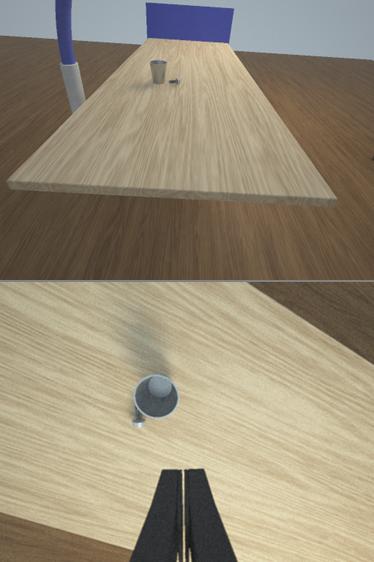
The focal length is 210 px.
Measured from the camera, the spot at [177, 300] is 0.402 m away.
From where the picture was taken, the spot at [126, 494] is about 0.566 m away.
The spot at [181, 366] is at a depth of 0.448 m.
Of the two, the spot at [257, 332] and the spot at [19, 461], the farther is the spot at [19, 461].
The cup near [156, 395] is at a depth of 0.465 m.
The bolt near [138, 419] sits 0.464 m from the camera.
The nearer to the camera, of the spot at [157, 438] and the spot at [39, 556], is the spot at [157, 438].
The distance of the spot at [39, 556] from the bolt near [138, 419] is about 1.843 m.
